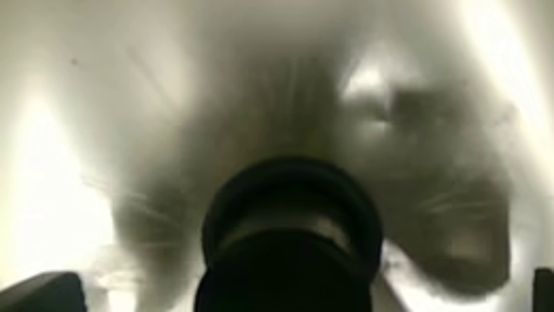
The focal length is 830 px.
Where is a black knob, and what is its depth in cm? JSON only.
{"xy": [291, 238], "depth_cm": 10.6}
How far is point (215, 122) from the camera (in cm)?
12.9
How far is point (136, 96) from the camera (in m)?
0.128
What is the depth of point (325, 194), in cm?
12.2
